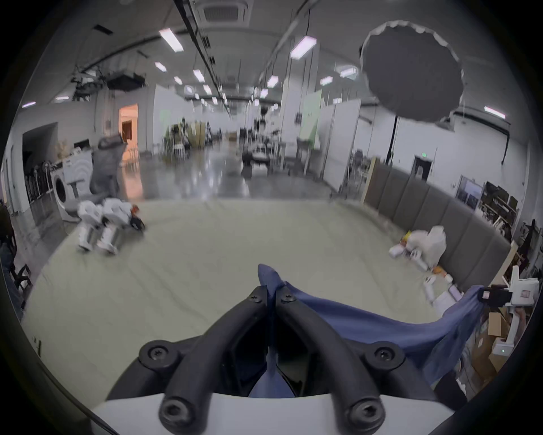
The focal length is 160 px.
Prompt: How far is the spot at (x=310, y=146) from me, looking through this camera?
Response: In this image, the depth of the spot at (x=310, y=146) is roughly 3452 mm.

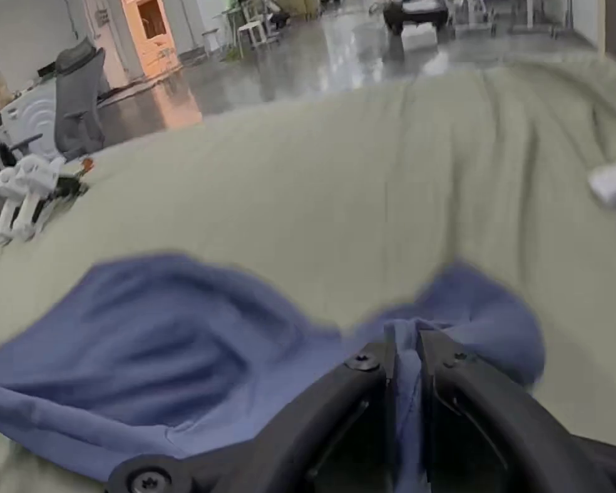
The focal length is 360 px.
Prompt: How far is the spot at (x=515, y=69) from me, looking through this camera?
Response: In this image, the depth of the spot at (x=515, y=69) is roughly 624 mm.

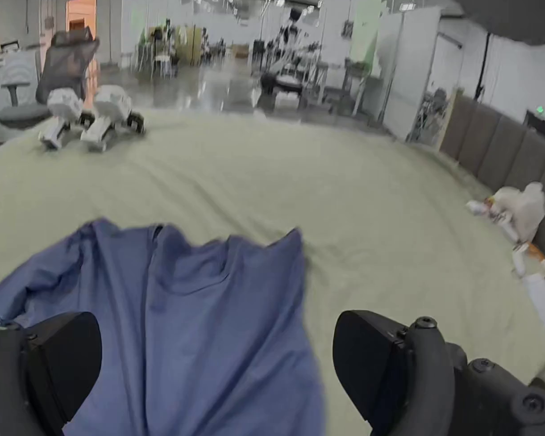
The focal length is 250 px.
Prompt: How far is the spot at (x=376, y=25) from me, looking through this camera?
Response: In this image, the depth of the spot at (x=376, y=25) is roughly 2917 mm.

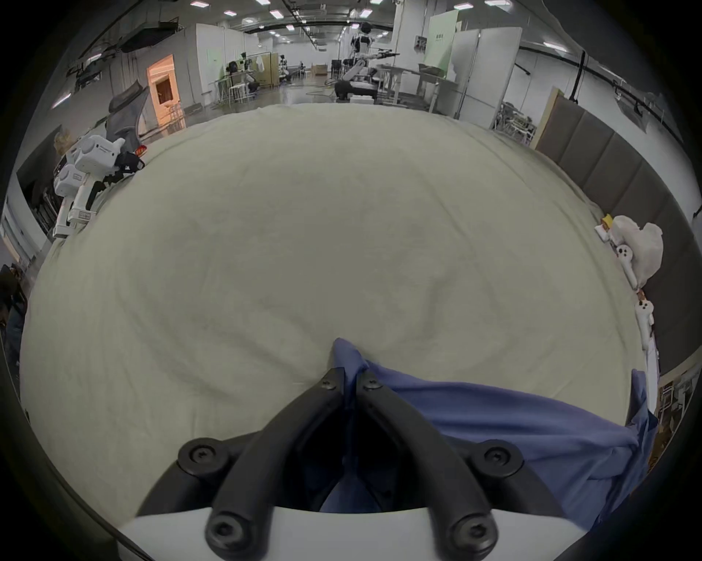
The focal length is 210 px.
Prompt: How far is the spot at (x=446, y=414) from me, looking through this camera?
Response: In this image, the depth of the spot at (x=446, y=414) is roughly 89 mm.

